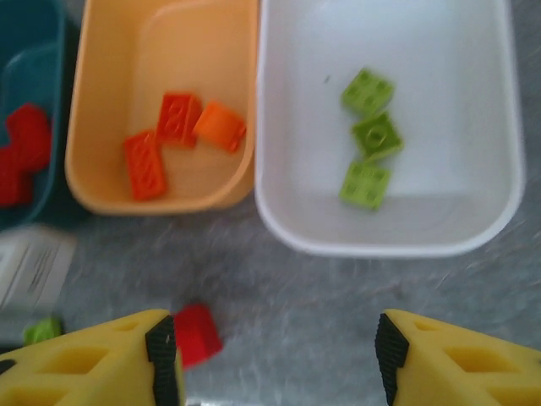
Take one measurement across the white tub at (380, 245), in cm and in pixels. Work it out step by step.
Real span ≈ 16.3 cm
Edges: (258, 128), (521, 128)
Span in the image = 521 − 258 = 263 px
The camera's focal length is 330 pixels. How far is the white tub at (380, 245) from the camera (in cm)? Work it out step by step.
Depth = focal length × real span / span in the image = 330 × 16.3 / 263 = 20.5 cm
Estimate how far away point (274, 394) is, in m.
0.26
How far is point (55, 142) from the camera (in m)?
0.28
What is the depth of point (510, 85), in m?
0.20
